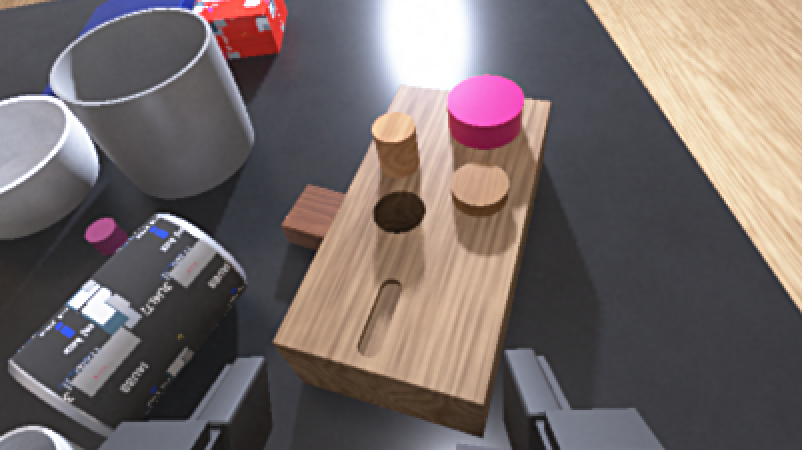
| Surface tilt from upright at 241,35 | 0° |
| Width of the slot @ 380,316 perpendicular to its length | 0.012 m |
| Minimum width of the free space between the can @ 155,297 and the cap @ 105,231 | 0.058 m |
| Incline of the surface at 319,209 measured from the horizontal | 0° |
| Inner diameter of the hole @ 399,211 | 0.032 m |
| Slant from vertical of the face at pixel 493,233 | 90° |
